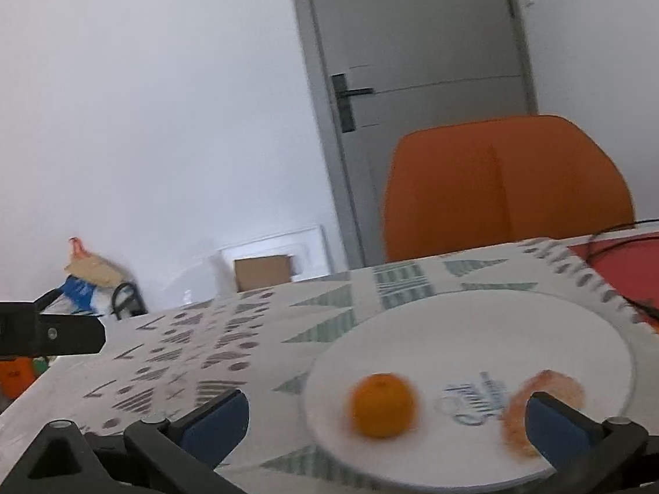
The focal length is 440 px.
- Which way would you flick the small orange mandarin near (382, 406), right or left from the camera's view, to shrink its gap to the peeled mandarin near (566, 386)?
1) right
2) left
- 1
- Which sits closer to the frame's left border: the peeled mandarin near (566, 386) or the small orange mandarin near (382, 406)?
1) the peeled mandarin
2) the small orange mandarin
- 2
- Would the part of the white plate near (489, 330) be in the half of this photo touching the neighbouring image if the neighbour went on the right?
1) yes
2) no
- 1
